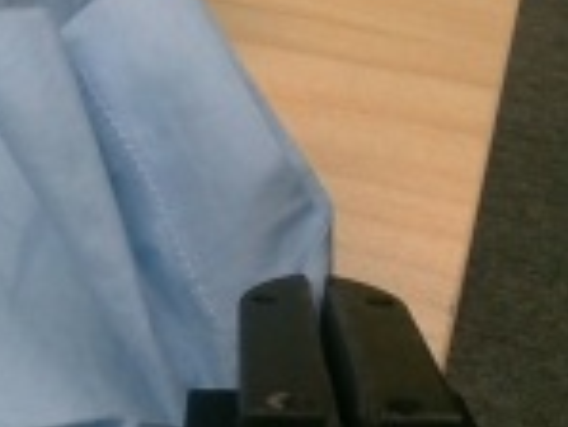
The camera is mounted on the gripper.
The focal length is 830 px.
What's the depth to the surface at (24, 97)?

0.140 meters

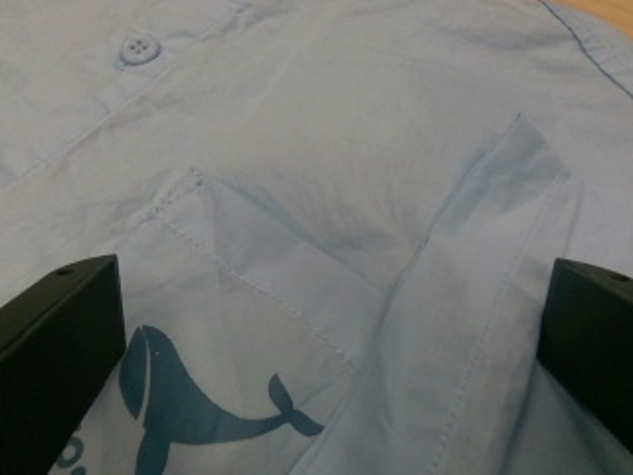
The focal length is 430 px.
What's the depth to the surface at (525, 125)?

0.120 meters

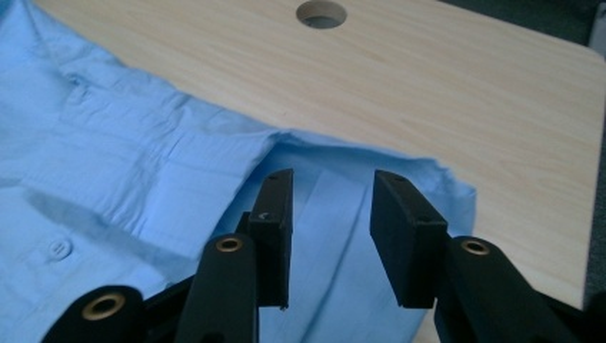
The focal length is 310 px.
What's the depth to the surface at (250, 286)?

0.056 meters

